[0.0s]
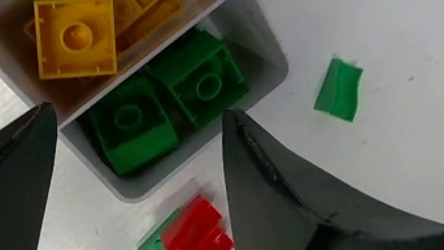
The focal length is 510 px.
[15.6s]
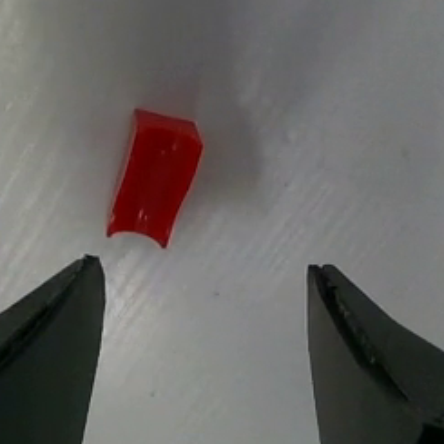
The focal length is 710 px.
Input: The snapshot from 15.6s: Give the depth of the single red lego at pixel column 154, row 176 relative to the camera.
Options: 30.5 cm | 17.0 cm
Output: 17.0 cm
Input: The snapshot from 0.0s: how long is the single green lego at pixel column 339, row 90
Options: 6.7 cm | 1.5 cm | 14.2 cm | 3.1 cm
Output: 3.1 cm
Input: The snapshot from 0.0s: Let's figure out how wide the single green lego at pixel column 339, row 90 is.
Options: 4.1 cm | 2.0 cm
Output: 2.0 cm
